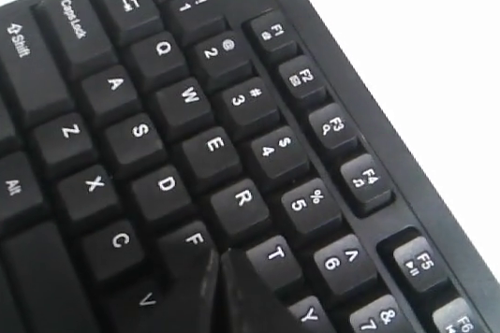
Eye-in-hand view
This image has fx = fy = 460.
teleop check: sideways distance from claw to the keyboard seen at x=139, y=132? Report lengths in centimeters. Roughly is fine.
Left 2 centimeters.
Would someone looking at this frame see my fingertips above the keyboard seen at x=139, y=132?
No.
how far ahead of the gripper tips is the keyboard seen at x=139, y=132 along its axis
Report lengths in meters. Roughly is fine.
Approximately 0.04 meters.
